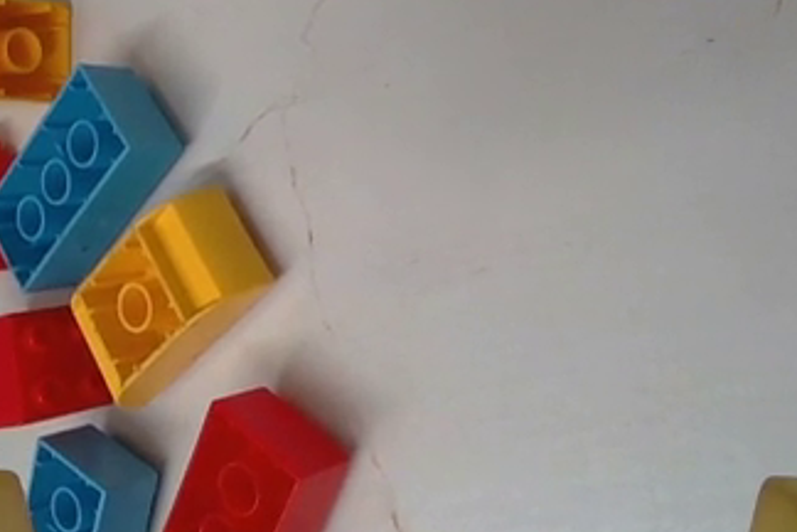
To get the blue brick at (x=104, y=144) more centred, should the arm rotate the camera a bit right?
no

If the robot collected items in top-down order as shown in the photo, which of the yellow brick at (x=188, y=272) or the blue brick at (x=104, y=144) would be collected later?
the yellow brick

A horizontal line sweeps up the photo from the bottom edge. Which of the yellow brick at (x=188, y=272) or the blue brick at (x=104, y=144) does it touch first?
the yellow brick

